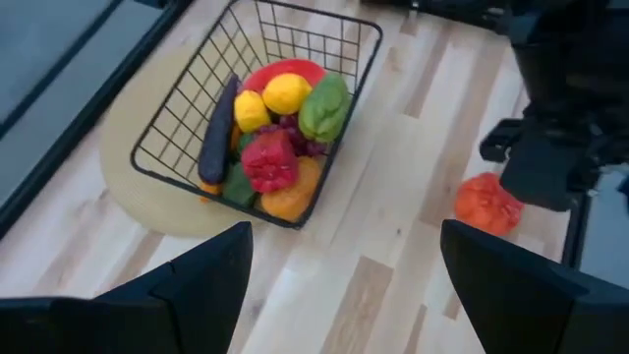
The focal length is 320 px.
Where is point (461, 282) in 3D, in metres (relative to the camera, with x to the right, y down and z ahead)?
(0.043, 0.030, 0.094)

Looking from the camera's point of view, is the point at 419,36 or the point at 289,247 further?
the point at 419,36

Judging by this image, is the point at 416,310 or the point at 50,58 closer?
the point at 416,310

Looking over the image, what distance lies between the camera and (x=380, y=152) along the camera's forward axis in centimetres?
47.5

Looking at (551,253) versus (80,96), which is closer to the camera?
(551,253)

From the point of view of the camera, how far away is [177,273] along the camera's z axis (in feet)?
0.224

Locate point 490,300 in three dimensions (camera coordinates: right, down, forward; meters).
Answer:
(0.044, 0.031, 0.080)

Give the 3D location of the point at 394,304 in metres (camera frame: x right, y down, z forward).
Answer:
(0.097, 0.156, 0.398)

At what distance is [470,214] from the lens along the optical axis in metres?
0.386

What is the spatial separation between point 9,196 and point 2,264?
101 mm

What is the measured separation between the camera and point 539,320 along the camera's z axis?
6.5 cm

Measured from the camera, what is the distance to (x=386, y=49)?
0.547 metres

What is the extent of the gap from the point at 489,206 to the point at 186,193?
412 millimetres

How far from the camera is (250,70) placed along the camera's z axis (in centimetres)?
54.2

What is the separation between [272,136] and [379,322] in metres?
0.263

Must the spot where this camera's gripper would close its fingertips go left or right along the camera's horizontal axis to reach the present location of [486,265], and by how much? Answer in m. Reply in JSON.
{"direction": "right", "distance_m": 0.033}

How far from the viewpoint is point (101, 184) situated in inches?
19.25

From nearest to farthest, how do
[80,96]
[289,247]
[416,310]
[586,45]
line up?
[586,45] → [416,310] → [289,247] → [80,96]

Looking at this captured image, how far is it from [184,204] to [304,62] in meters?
0.277

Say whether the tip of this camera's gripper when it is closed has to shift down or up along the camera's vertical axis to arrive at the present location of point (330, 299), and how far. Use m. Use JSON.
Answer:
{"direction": "down", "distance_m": 0.133}

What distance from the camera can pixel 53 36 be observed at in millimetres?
1820

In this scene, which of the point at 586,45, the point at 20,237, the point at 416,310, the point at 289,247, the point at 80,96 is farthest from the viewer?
the point at 80,96

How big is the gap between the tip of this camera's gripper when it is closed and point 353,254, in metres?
0.327

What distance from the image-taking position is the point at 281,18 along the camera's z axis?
591 mm

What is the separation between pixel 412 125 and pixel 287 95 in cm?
19.8

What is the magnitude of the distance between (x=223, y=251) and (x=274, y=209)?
32.5 centimetres

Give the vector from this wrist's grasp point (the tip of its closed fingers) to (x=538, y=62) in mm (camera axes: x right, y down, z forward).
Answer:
(149, -104, 118)
